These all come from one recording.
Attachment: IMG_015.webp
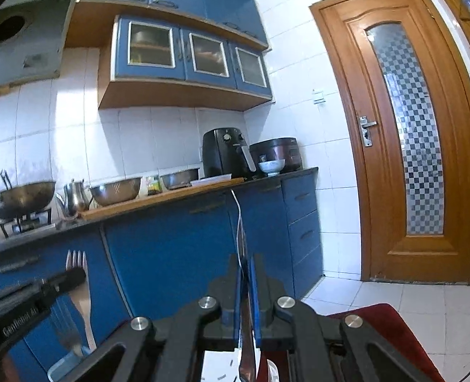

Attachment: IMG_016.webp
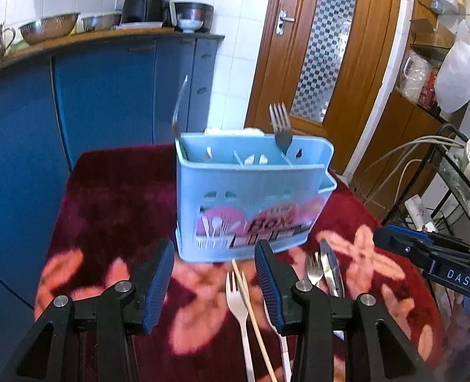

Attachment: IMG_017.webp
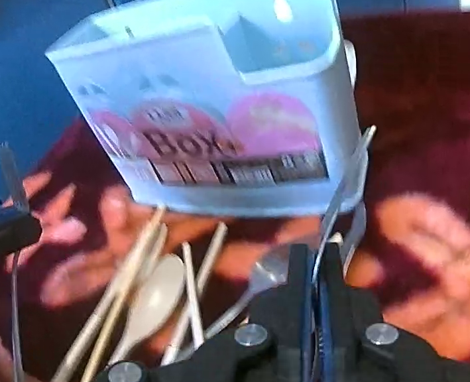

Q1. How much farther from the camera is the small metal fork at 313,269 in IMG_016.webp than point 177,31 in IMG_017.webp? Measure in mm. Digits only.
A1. 69

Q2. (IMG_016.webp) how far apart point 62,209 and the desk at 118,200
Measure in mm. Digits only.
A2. 99

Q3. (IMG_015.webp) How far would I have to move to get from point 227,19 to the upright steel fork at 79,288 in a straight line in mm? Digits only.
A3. 1554

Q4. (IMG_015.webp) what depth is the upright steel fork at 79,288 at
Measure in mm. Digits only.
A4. 152

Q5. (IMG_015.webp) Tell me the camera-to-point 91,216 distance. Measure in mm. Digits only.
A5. 497

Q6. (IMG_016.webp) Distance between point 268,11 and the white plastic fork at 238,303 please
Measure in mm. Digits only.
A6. 1577

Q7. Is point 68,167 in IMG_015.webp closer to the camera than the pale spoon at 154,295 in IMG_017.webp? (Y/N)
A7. N

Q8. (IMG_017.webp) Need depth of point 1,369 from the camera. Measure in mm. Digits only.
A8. 250

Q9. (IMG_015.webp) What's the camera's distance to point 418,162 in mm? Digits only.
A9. 908

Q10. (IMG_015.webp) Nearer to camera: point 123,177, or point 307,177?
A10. point 123,177

